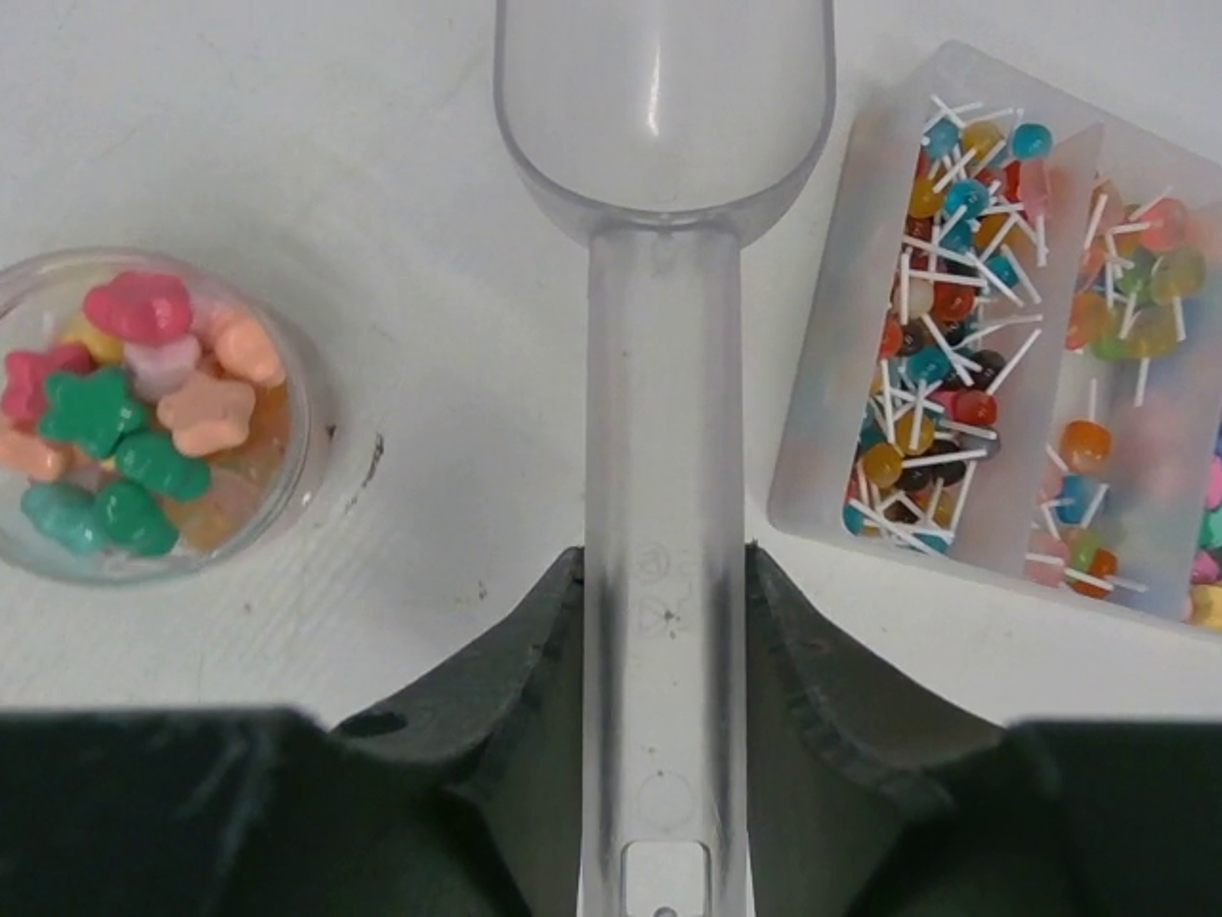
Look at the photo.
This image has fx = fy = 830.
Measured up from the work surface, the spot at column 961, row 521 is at 2.7cm.
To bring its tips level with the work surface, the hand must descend 14.0cm.
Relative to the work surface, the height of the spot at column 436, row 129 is 0.0cm.
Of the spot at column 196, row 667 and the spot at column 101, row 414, the spot at column 196, row 667 is lower.
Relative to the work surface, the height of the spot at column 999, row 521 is 4.0cm.
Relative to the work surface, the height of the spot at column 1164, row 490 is 3.6cm.
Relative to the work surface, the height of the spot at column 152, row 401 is 3.8cm.
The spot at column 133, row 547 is 4.3cm above the work surface.
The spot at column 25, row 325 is 4.7cm above the work surface.
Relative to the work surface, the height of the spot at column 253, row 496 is 4.7cm.
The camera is 28.4cm above the work surface.
